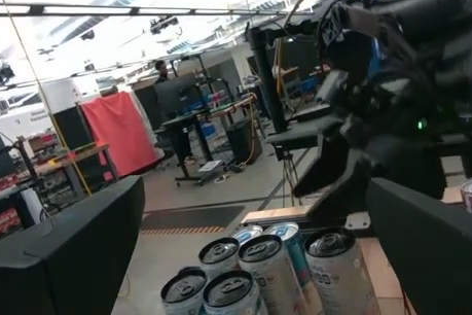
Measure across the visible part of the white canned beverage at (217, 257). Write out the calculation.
Physical size ≈ 4.9 cm
Edges: (200, 265), (238, 249)
Apparent size = √((238 − 200)² + (265 − 249)²) = 41 px
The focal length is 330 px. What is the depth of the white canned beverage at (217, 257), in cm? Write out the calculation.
Distance = focal length × physical size / apparent size = 330 × 4.9 / 41 = 39.4 cm
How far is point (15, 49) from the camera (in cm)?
476.6
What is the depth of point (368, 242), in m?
0.654
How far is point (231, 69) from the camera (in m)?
5.473
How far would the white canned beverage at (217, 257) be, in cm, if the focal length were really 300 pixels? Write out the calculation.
Distance = focal length × physical size / apparent size = 300 × 4.9 / 41 = 35.9 cm
